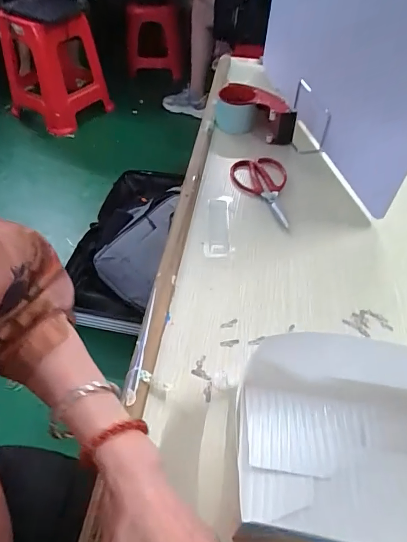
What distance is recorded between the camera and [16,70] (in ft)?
6.919

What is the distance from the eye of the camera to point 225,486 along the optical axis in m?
0.381

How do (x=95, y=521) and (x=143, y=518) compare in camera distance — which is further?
(x=95, y=521)

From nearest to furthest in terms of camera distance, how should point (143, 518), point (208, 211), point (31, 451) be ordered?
point (143, 518), point (31, 451), point (208, 211)

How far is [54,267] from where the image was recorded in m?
0.342

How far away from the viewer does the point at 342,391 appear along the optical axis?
42.5cm

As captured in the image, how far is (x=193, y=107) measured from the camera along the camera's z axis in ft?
6.906

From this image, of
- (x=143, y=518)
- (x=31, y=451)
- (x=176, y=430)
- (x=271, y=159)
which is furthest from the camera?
(x=271, y=159)

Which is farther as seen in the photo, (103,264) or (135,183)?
(135,183)

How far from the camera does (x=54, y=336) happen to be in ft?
1.085

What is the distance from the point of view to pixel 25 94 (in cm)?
213.0

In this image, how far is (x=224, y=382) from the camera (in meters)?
0.453

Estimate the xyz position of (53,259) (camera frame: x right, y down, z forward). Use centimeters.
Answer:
(-13.0, -1.0, 34.1)

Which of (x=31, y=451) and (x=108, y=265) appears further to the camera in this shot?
(x=108, y=265)

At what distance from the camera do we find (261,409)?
1.421 ft

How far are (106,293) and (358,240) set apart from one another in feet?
2.819

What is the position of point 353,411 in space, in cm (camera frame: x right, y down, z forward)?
(15.9, 14.9, 41.6)

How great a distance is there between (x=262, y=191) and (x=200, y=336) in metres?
0.303

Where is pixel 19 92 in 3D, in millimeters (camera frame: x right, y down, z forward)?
(-1008, -978, 2157)

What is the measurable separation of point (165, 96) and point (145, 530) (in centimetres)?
229.4

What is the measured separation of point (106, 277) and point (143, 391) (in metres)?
0.857

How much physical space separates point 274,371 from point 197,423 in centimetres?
10.2

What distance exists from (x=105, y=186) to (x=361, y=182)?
1100 mm
